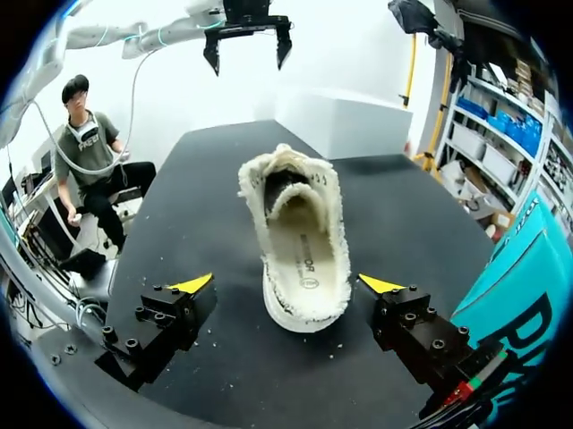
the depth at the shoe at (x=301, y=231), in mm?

~198 mm

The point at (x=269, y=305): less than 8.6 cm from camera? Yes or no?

no

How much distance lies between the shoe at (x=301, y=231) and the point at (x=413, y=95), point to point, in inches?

~95.4 in

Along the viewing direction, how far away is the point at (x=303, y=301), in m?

~0.136 m

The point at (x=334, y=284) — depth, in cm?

~14.6 cm

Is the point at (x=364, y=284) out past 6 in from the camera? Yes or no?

no

